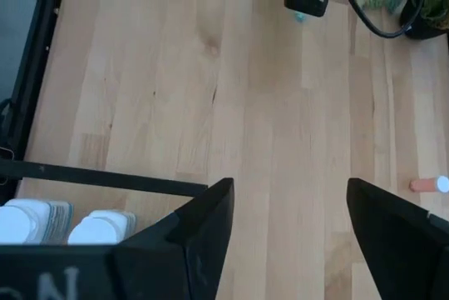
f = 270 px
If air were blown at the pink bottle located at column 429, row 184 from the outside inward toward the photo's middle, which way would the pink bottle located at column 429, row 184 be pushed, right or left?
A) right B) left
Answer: B) left
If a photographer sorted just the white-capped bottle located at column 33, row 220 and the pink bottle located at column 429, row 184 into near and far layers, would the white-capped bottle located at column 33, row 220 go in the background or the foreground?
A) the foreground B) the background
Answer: A) the foreground
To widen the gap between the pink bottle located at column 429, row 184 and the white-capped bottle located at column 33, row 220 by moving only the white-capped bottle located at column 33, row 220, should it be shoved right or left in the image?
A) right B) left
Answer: B) left
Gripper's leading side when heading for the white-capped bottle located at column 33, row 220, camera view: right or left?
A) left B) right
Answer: A) left
